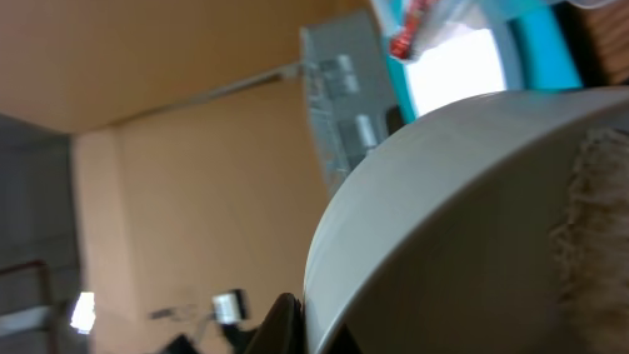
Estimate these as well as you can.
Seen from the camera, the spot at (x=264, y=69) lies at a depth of 102.5cm.
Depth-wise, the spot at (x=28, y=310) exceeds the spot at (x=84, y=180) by 127.9cm.
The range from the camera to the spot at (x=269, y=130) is 116.3cm.
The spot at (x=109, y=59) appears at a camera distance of 76.7cm.
